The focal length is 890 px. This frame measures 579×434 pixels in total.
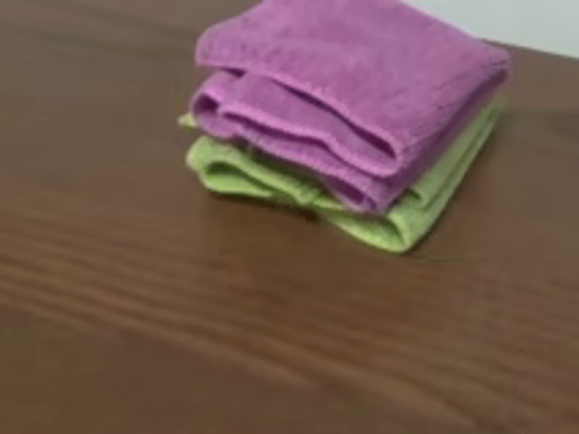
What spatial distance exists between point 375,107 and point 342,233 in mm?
65

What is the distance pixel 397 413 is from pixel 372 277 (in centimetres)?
8.0

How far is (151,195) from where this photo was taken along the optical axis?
0.436m

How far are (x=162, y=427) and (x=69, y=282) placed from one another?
0.090m

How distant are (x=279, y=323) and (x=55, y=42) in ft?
0.957

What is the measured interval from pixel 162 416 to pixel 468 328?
12.5 centimetres

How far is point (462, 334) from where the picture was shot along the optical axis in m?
0.356

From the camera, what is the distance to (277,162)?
406 mm

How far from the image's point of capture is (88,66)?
54.7 centimetres

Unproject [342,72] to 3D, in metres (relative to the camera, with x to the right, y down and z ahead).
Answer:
(0.025, -0.063, 0.391)

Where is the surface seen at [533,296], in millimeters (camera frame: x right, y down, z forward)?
(107, 35, 377)

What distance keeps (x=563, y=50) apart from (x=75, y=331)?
0.415 metres

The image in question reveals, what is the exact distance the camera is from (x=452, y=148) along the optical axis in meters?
0.426

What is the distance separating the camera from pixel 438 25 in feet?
1.505

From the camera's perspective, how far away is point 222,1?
63.8cm

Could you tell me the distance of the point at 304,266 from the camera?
39.3 cm

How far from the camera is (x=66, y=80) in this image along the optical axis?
1.735 feet

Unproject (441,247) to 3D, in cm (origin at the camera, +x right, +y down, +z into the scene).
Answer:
(7.1, 1.4, 40.6)
